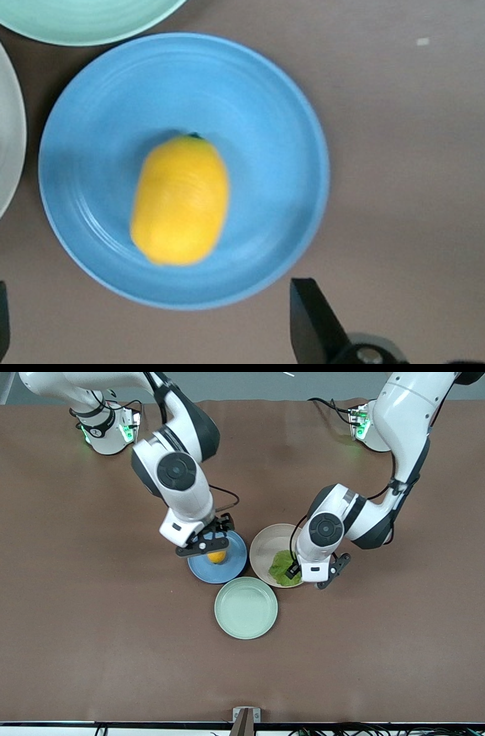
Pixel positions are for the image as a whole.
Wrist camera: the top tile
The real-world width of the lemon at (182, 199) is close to 58 mm.
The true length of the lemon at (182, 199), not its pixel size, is 83 mm.
